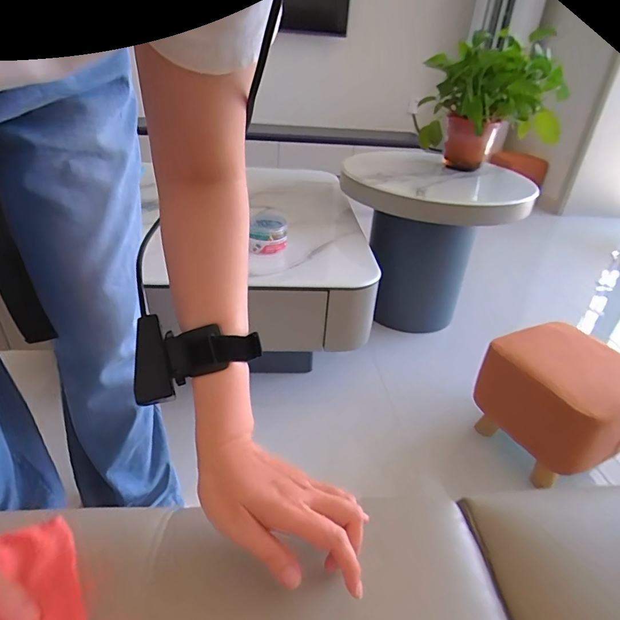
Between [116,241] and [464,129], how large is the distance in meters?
0.98

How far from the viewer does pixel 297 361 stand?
1.11 metres

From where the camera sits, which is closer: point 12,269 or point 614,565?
point 614,565

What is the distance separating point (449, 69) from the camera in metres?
1.03

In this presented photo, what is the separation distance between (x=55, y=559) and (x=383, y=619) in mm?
245

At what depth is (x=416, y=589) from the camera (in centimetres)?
32.6

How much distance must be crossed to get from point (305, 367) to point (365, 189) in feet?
1.65

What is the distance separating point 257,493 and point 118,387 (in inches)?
14.13

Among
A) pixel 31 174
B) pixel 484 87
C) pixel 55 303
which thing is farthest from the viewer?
pixel 484 87

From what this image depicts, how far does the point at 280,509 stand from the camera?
293mm

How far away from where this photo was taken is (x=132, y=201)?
1.661 feet

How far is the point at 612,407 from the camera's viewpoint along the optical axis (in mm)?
882

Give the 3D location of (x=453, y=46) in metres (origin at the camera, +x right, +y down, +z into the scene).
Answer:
(0.806, -1.482, 2.396)

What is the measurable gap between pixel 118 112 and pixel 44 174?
4.14 inches

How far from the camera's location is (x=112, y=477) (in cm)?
65.8

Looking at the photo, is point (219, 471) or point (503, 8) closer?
point (219, 471)

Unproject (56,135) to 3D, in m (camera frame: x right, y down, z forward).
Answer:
(-0.251, -0.173, 0.423)

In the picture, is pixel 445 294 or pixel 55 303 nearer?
pixel 55 303

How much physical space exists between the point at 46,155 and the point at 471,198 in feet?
3.66

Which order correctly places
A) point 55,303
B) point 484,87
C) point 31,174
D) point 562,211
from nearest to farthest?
point 31,174 < point 55,303 < point 484,87 < point 562,211

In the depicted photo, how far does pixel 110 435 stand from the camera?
0.61 meters

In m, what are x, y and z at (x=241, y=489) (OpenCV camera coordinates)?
(-0.048, 0.126, 0.299)

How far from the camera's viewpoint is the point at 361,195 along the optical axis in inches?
45.28
